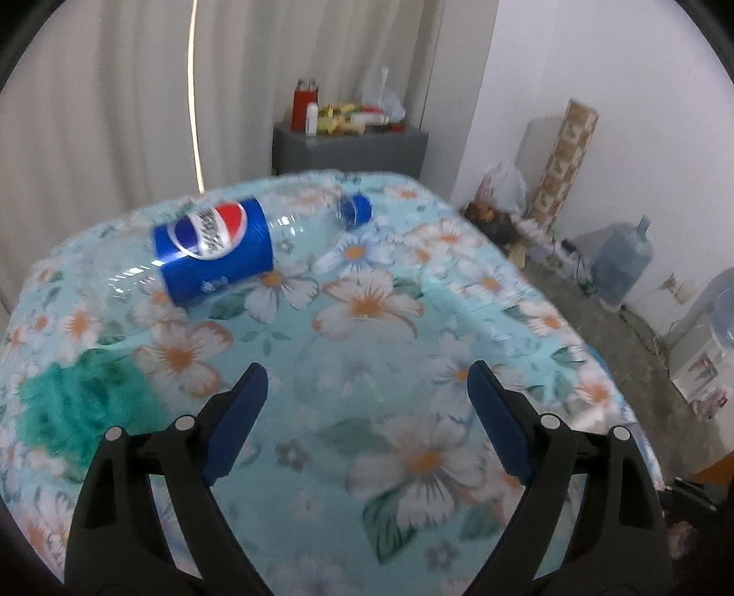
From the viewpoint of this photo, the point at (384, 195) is 13.9 in away.
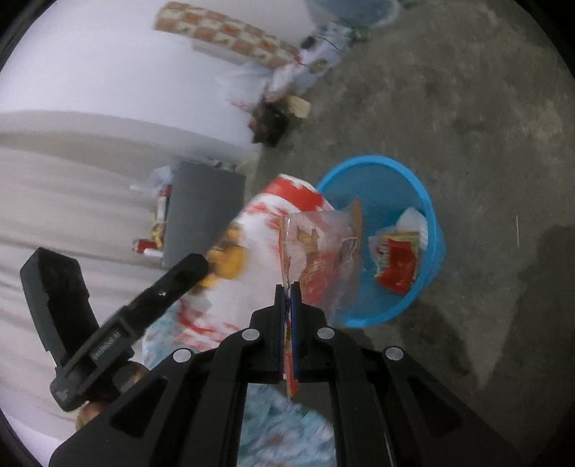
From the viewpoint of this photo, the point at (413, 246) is 13.8 in away.
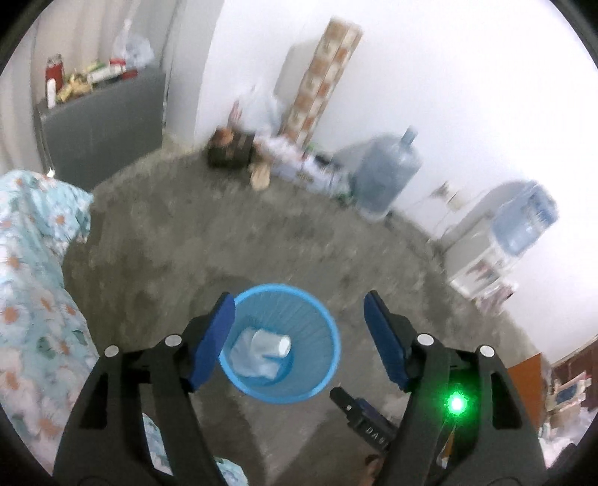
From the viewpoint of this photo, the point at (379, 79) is 35.4 in away.
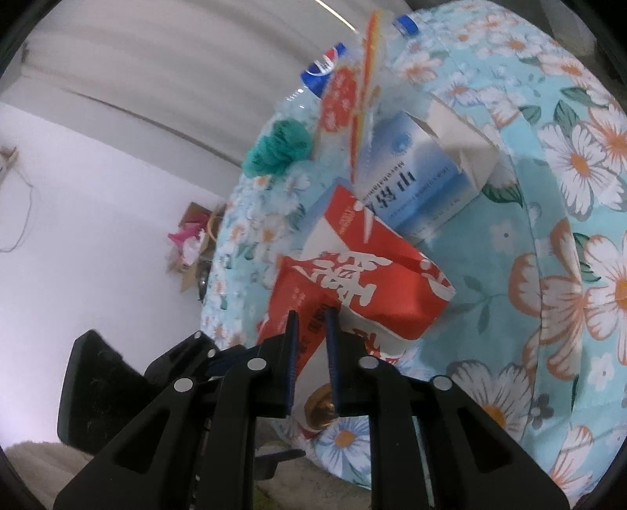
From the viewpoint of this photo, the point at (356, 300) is 4.6 in away.
